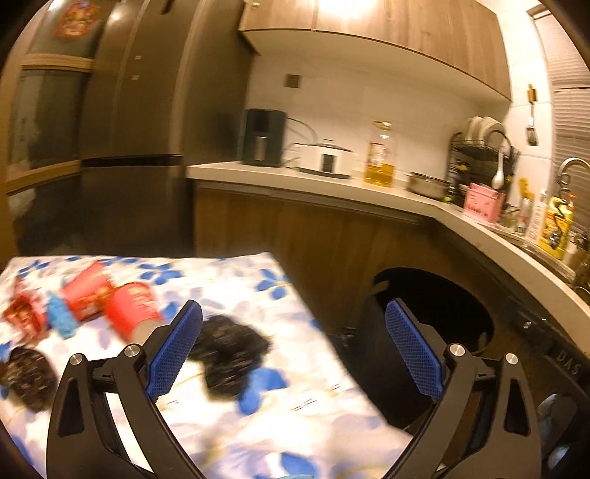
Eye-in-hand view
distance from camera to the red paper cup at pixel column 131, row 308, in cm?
about 20.3 cm
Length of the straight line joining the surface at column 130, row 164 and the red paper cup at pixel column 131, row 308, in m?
about 0.781 m
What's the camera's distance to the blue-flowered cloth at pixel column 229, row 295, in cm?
about 37.9 cm
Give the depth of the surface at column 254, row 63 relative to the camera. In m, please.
about 1.084 m
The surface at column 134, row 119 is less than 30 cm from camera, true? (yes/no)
no
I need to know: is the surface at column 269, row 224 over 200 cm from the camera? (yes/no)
no
